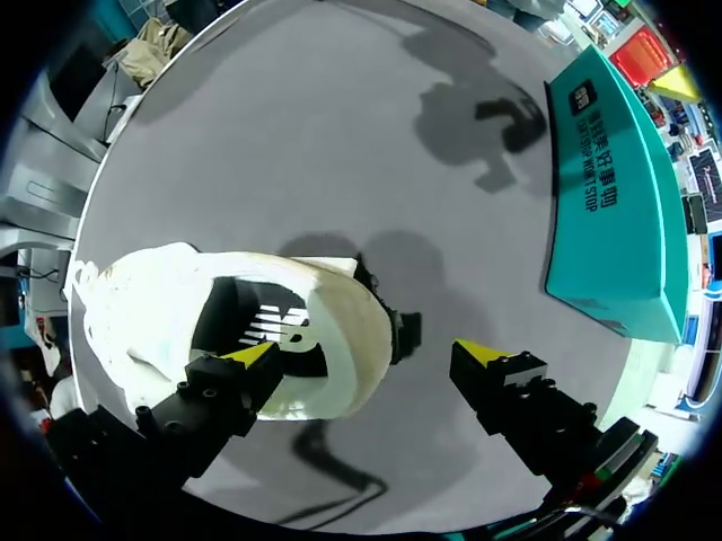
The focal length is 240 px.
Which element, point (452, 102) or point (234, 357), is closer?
point (234, 357)

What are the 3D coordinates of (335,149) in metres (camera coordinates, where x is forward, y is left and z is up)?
(0.194, 0.027, 0.098)

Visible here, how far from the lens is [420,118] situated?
20.4 centimetres

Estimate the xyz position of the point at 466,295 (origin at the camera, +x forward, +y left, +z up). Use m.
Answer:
(0.191, -0.086, -0.031)

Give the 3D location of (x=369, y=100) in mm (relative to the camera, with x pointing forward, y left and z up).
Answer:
(202, -3, 160)

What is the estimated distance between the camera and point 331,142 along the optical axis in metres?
0.195

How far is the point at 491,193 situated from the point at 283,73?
0.857ft

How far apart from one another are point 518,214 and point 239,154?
0.912 feet

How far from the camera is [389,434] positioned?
17.5 cm

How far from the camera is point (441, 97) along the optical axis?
0.210 metres

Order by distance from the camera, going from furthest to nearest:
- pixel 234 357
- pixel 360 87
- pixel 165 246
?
pixel 360 87, pixel 165 246, pixel 234 357

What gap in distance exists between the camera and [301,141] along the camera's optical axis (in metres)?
0.193

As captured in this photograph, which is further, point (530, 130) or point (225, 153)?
point (530, 130)

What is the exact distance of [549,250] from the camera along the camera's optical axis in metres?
0.203

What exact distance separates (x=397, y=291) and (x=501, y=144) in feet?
0.644

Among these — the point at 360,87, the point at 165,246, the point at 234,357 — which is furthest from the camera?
the point at 360,87

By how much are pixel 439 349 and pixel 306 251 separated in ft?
0.448

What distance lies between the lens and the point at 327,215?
0.189 meters

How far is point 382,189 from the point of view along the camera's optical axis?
19.4cm

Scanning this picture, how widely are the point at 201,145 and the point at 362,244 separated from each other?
20.1 cm

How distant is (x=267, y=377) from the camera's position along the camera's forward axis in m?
0.087

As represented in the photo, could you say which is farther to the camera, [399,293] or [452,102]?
[452,102]

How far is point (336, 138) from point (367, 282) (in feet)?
0.429
